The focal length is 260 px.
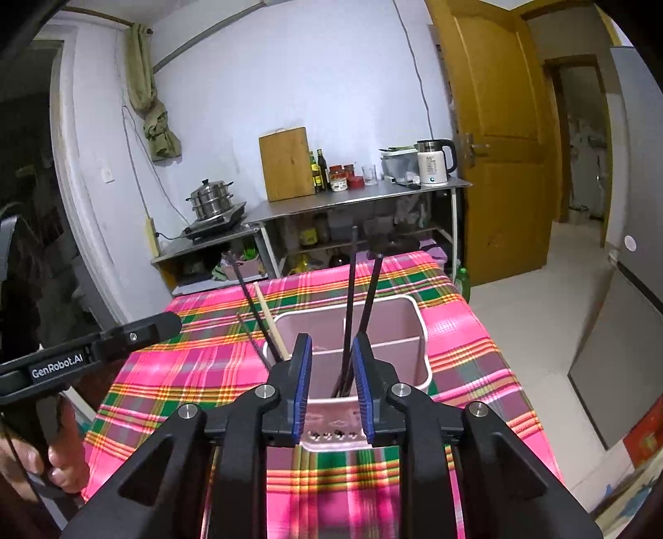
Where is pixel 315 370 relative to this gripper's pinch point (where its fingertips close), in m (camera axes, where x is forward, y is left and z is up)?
(0.117, 0.015, -0.056)

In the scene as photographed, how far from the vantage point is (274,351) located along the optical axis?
0.779 feet

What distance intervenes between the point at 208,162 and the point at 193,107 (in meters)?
0.440

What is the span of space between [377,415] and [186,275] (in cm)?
169.0

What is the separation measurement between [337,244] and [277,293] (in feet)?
3.458

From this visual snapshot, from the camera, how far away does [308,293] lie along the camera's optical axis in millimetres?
572

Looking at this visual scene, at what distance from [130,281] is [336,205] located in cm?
119.8

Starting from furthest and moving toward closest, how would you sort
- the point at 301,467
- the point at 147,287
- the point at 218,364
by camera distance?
the point at 147,287, the point at 218,364, the point at 301,467

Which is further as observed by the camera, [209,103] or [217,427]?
[209,103]

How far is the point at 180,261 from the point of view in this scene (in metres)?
1.461

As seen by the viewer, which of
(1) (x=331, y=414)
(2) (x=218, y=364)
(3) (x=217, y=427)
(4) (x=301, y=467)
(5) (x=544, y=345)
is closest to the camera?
(3) (x=217, y=427)

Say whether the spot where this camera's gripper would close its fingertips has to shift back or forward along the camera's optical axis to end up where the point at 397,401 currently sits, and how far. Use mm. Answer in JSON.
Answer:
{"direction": "back", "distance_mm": 56}

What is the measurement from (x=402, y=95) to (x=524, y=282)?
4.982ft

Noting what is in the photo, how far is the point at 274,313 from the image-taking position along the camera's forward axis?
1.713ft

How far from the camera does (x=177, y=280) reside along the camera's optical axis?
1460 mm

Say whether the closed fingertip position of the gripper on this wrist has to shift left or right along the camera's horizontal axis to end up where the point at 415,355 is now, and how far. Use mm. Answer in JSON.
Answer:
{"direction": "right", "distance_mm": 83}

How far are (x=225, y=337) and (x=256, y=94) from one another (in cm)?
155.2

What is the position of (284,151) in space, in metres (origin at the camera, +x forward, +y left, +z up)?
(1.436, 0.286, 0.789)

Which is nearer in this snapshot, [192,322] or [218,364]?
[218,364]

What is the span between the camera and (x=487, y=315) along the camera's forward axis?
1.285m

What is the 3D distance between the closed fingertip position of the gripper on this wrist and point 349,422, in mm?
139

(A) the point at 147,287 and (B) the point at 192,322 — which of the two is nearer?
(B) the point at 192,322

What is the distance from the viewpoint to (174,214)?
1.529m

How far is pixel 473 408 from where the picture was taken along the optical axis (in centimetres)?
6.6

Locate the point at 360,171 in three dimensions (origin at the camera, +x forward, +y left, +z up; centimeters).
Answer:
(153.1, -19.4, 69.1)

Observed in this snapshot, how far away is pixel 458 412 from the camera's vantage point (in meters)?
0.069

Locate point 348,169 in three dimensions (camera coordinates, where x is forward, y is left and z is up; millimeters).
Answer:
(1507, -115, 686)
